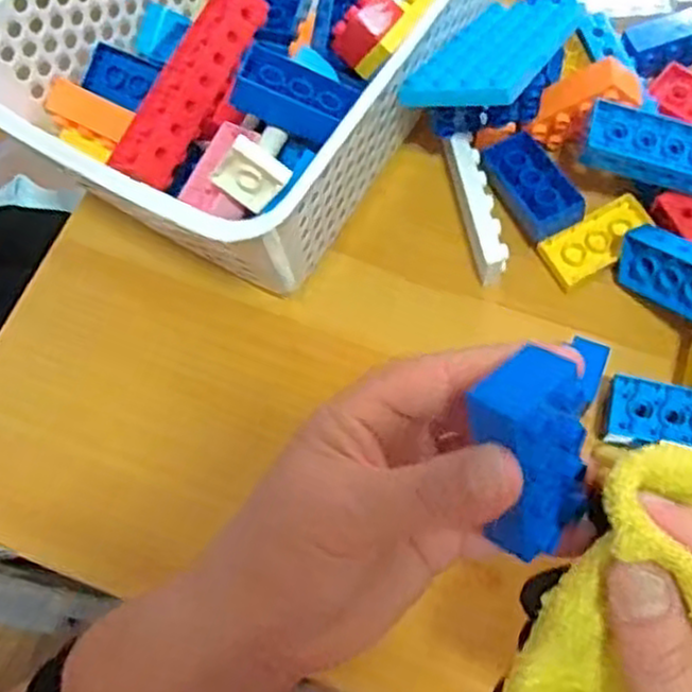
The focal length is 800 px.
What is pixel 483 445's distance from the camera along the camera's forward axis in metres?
0.24

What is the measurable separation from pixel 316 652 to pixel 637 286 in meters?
0.27

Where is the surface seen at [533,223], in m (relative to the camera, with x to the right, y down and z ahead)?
(0.107, -0.071, 0.443)

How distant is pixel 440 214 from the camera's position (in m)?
0.48

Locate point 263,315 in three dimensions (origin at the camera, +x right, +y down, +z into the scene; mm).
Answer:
(-50, -20, 502)

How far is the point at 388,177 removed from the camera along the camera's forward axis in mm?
481

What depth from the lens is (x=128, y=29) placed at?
1.615ft

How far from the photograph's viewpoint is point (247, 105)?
0.41m

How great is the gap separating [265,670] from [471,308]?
25.2cm

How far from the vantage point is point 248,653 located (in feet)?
0.90

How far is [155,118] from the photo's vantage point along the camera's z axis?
42.4 cm

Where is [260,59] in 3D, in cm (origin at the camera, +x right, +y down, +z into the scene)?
(-4.4, -15.1, 41.2)

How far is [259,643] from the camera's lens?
0.27m

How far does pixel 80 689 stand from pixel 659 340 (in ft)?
1.14

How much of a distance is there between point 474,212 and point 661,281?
0.350 feet

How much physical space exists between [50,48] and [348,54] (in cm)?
16.9

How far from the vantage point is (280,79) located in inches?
16.13
